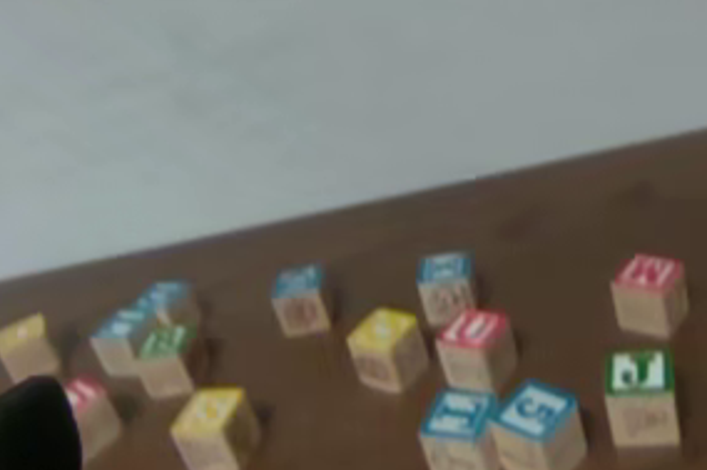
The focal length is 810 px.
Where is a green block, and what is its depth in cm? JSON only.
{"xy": [638, 374], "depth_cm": 36.7}
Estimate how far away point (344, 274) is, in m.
0.568
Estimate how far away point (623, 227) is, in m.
0.541
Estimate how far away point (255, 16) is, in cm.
60.4
